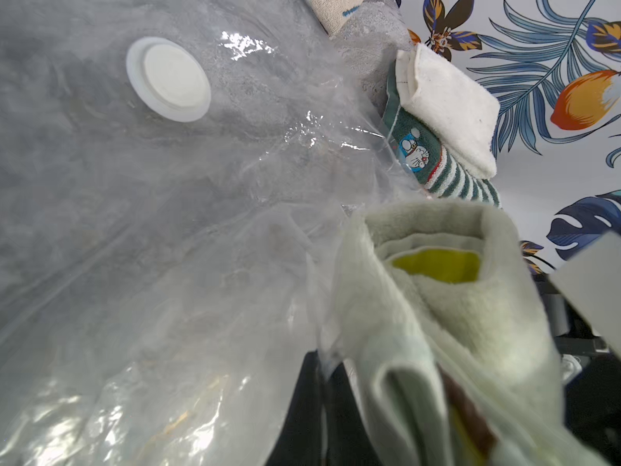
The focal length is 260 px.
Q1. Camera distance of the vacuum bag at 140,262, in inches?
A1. 6.8 inches from the camera.

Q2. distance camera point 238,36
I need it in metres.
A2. 0.232 metres, roughly.

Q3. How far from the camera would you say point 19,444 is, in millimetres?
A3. It's 138 millimetres away.

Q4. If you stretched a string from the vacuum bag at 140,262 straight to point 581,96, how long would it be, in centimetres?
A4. roughly 62.5 centimetres

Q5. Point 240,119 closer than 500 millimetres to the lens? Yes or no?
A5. Yes.

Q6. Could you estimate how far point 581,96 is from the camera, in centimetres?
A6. 38.3 centimetres, roughly.

